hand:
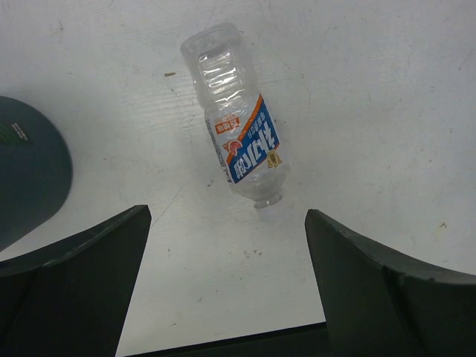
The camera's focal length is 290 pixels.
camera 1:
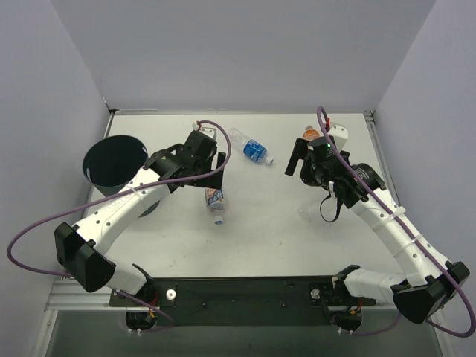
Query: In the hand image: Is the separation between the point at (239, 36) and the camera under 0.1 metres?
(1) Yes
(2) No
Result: 2
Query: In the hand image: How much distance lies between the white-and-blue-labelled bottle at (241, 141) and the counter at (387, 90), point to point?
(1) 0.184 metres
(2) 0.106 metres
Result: 1
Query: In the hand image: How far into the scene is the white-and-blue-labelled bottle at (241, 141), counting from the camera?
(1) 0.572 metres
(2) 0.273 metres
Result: 2
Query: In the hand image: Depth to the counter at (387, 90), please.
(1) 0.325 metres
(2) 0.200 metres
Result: 1
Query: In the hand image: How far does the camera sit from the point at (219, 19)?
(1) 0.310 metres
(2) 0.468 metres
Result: 1
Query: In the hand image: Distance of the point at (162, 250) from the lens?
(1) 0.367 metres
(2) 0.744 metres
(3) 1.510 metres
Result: 1
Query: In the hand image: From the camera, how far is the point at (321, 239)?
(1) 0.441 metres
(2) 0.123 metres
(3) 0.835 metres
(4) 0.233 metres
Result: 2
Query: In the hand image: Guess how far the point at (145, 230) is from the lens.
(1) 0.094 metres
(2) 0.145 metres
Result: 2
